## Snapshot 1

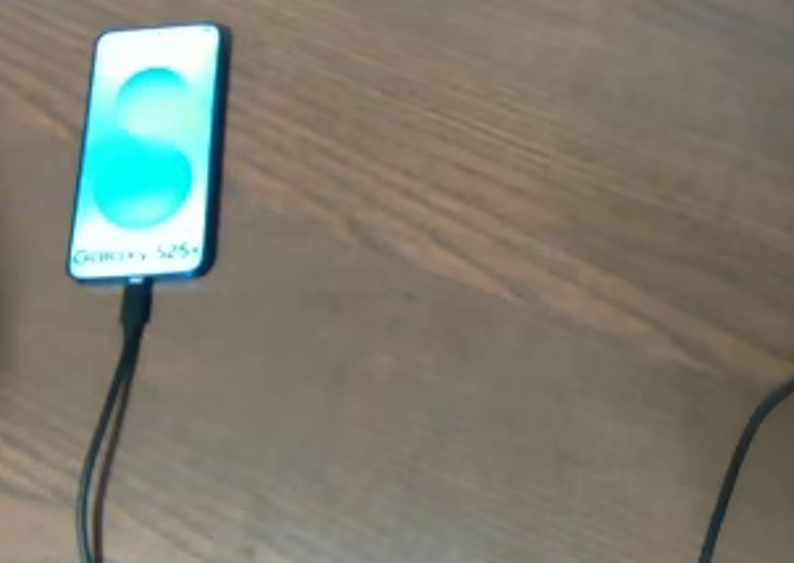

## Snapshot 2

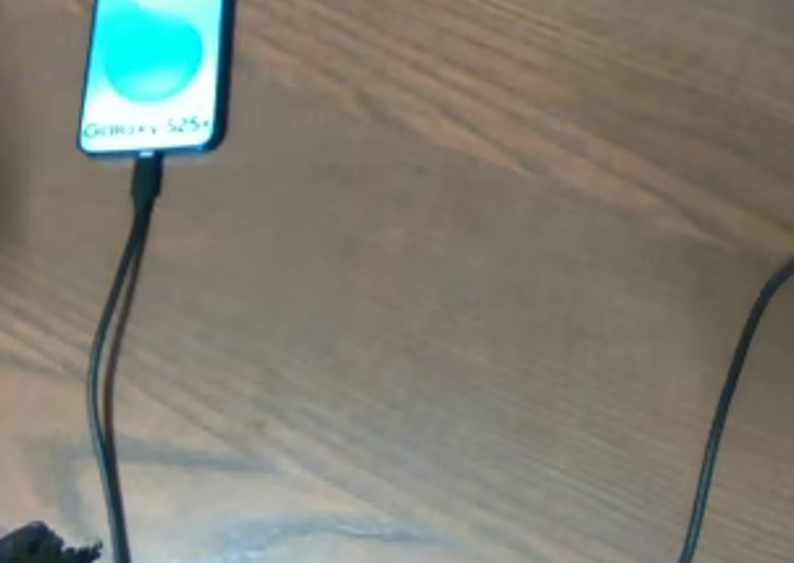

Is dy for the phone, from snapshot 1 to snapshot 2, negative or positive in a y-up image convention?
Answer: positive
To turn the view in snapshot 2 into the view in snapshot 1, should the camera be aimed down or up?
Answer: up
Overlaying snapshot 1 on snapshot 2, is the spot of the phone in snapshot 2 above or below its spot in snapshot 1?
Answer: above
